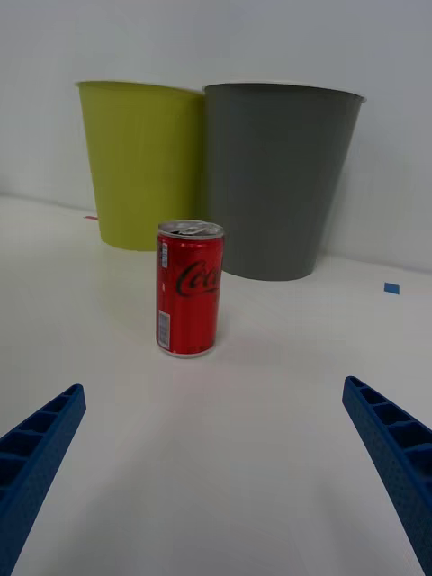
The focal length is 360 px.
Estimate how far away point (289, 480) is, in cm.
19.3
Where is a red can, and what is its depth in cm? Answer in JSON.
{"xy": [189, 263], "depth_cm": 25.7}
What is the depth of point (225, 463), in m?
0.200
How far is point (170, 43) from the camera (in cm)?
57.1
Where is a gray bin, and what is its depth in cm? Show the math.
Pixel: (274, 173)
Opposite edges: (280, 279), (285, 84)
Size in pixels = sqrt((285 - 280)^2 + (279 - 84)^2) = 195 px
Actual size ≈ 22.6 cm
Distance = focal length * actual size / size in pixels = 360 * 22.6 / 195 = 41.7 cm
